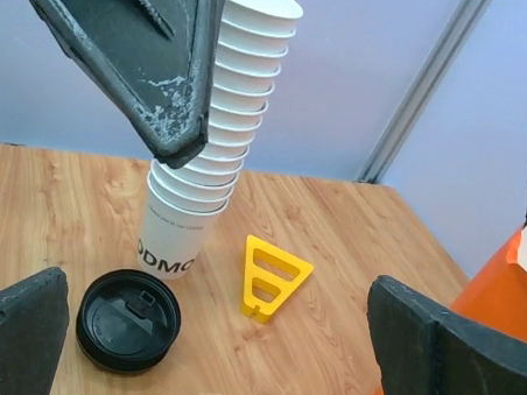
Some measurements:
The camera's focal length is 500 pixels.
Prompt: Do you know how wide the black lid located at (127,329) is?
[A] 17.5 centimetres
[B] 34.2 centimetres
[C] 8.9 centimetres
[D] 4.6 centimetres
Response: [C] 8.9 centimetres

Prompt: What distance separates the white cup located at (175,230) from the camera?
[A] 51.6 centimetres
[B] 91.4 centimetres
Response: [A] 51.6 centimetres

